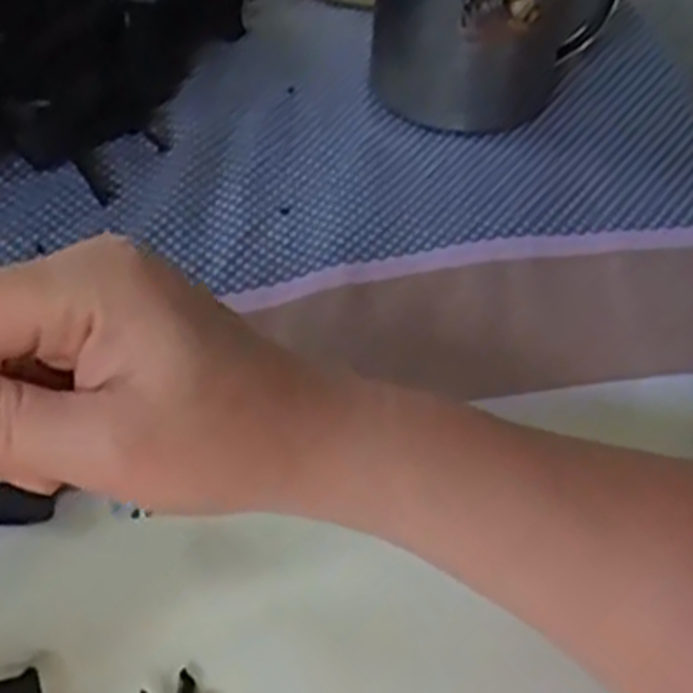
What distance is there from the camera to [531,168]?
0.506m

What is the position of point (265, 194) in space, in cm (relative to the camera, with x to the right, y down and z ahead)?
(-3.6, -6.8, 49.2)

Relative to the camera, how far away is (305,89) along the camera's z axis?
1.822 feet

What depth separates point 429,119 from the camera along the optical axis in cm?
53.3

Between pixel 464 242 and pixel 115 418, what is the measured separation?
25.2 centimetres

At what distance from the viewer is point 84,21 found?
506 millimetres

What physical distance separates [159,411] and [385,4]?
1.061 ft

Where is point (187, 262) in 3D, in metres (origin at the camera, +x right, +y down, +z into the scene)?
(-0.067, -0.035, 0.462)

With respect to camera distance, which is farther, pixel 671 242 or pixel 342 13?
pixel 342 13

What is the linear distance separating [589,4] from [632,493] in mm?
336

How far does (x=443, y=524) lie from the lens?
0.923ft

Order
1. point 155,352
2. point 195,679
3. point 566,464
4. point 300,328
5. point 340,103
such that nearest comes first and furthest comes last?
point 155,352 < point 566,464 < point 195,679 < point 300,328 < point 340,103

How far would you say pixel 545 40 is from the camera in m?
0.527

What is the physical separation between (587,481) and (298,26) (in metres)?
0.395

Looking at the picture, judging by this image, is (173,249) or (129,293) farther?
(173,249)

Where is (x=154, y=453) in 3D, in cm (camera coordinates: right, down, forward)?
(-4.3, 2.4, 24.3)

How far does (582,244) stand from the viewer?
465 mm

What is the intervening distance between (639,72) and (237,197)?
0.241 metres

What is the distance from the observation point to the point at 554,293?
1.430 ft

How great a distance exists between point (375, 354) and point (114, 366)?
0.607 ft

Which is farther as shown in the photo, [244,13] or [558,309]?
[244,13]

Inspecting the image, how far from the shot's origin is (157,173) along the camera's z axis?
0.499 meters

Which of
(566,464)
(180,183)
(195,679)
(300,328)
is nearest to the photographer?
(566,464)
